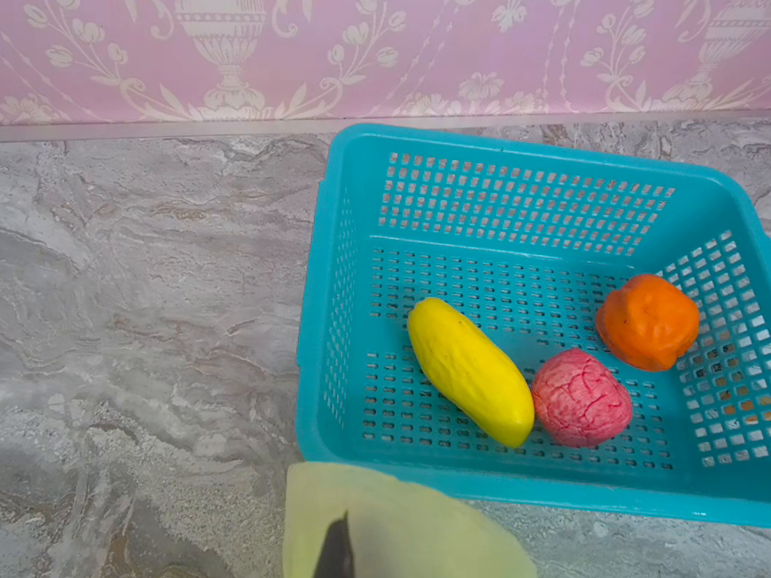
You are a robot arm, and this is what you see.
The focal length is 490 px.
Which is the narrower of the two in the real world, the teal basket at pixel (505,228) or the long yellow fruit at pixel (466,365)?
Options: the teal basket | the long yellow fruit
the long yellow fruit
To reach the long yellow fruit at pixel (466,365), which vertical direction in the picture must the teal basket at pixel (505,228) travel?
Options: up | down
down
